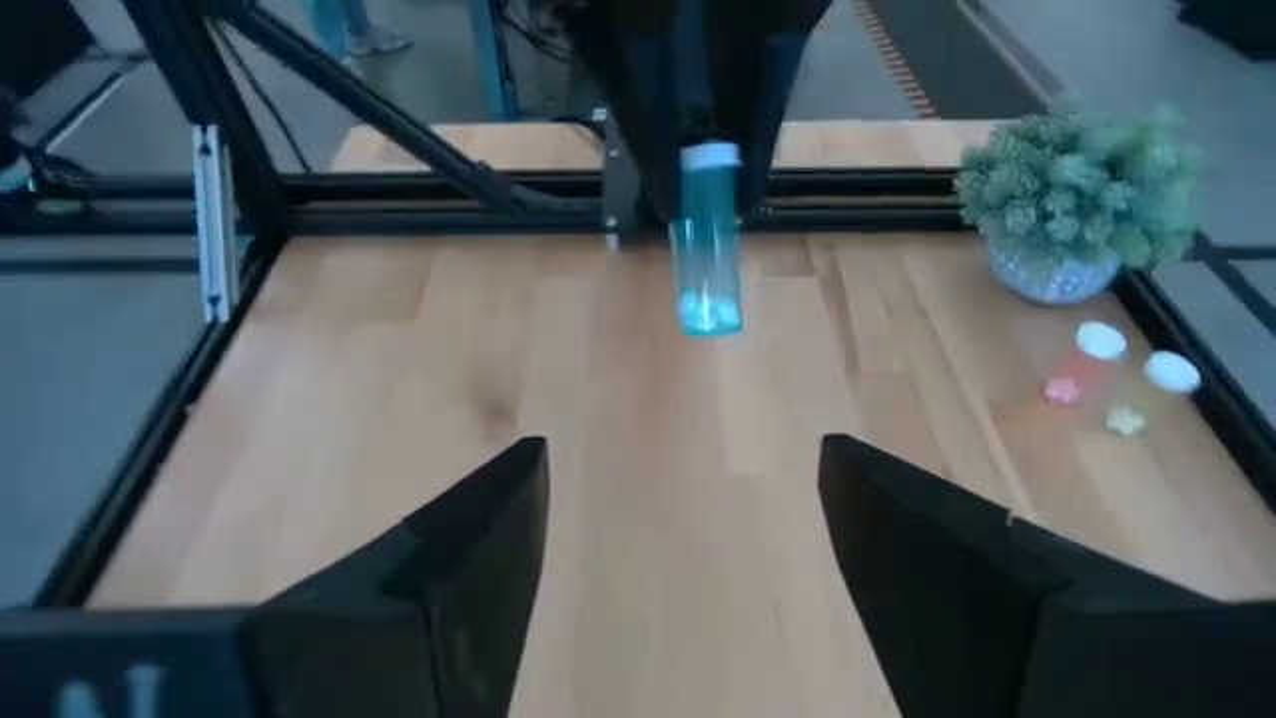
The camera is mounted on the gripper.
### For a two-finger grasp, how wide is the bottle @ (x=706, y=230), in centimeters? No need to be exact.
2 cm

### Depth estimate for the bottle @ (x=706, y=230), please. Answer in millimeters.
206 mm

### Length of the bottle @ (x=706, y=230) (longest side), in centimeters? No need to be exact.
6 cm

